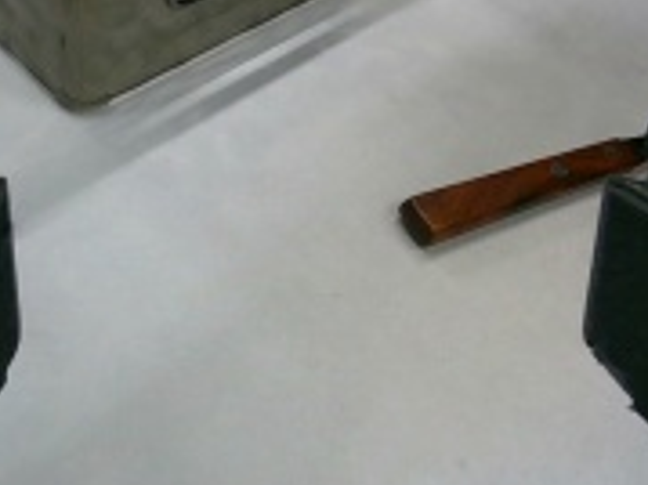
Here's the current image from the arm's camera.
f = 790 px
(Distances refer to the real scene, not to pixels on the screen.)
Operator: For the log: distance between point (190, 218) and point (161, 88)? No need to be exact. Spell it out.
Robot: Six centimetres
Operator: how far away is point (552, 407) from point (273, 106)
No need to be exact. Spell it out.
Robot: Thirteen centimetres
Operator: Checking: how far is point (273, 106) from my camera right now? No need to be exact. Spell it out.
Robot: Twenty-eight centimetres
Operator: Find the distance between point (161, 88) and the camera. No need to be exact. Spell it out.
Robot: Twenty-seven centimetres
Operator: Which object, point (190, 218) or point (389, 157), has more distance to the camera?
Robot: Point (389, 157)
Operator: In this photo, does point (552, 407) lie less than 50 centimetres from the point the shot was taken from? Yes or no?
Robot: Yes
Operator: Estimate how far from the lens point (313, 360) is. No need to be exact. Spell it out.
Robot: Twenty-two centimetres
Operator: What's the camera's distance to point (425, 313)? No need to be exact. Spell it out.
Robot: Twenty-four centimetres
